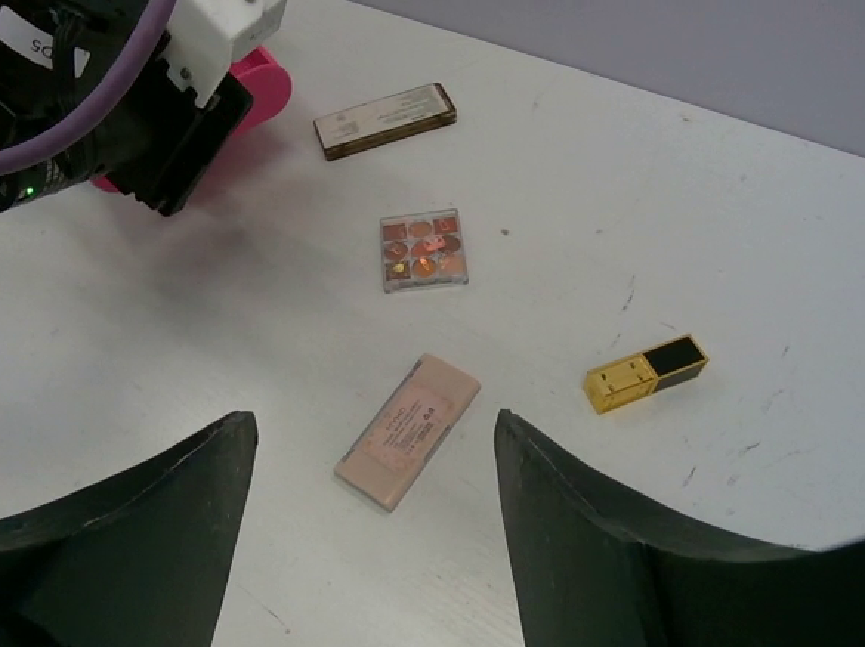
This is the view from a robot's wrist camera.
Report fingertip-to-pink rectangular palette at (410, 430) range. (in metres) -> 0.231 meters
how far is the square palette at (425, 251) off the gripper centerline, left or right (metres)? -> Right by 0.026 meters
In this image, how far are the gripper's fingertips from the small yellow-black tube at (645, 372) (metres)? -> 0.271 meters
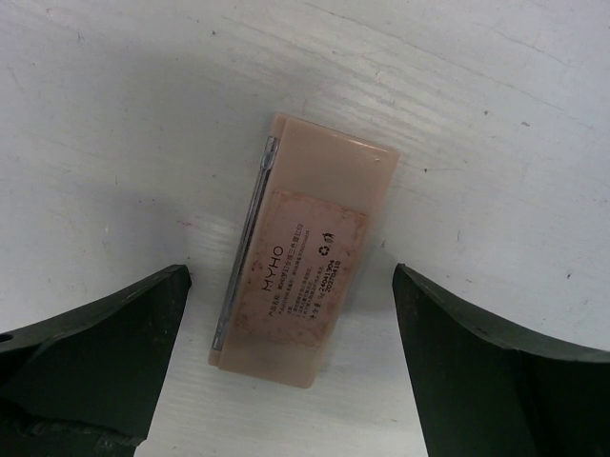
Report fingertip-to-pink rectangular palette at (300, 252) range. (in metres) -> 0.015 meters
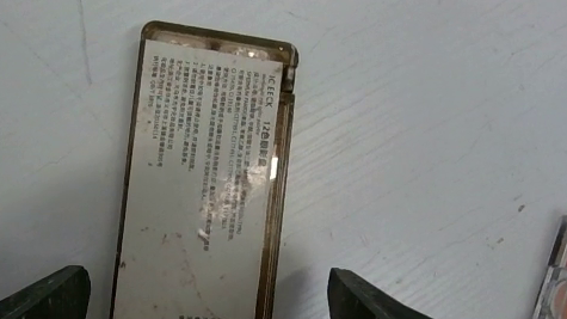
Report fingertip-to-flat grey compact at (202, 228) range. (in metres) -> 0.016 meters
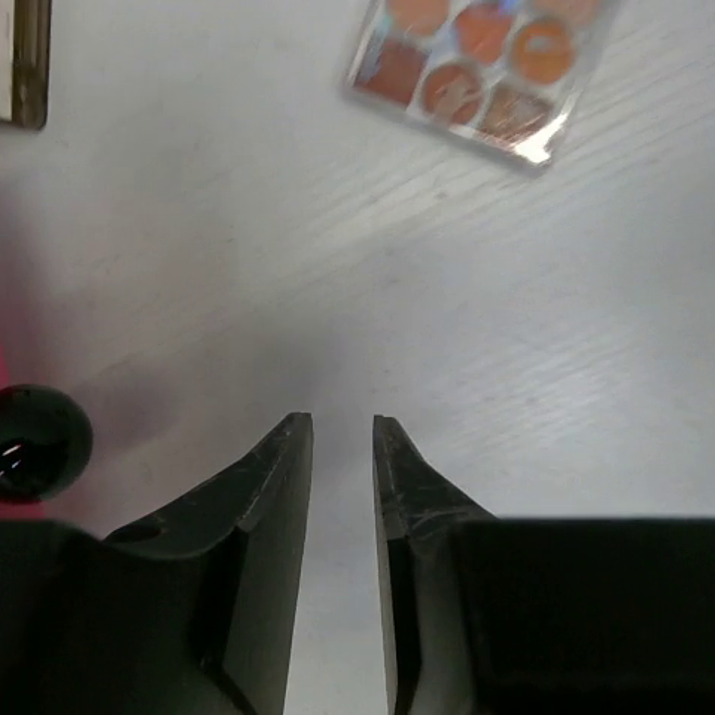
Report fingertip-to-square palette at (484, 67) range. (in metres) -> 0.122 meters
